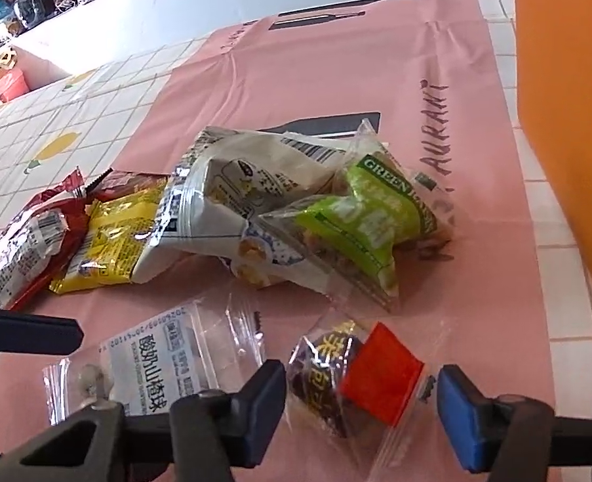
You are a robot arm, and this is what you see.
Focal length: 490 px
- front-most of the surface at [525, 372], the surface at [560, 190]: surface at [525, 372]
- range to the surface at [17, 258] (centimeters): 27.0
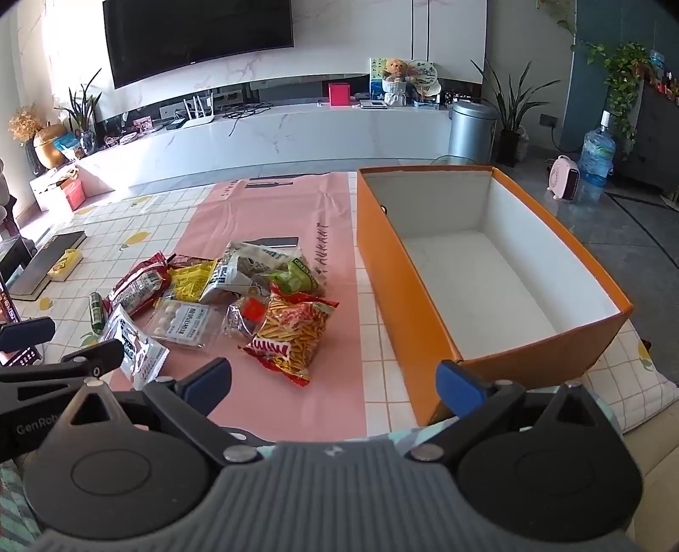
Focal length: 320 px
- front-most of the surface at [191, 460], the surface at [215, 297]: surface at [191, 460]
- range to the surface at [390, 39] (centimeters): 144.0
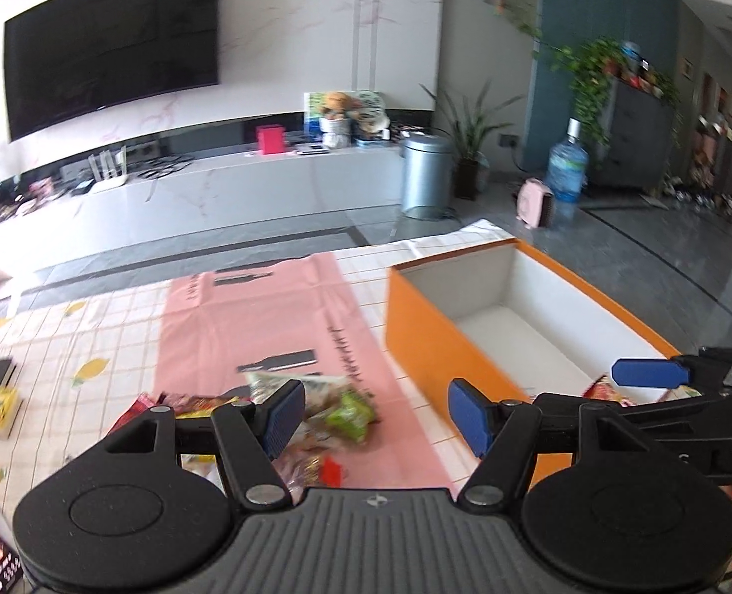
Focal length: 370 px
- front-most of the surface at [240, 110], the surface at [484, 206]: surface at [240, 110]
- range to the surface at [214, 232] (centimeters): 165.8
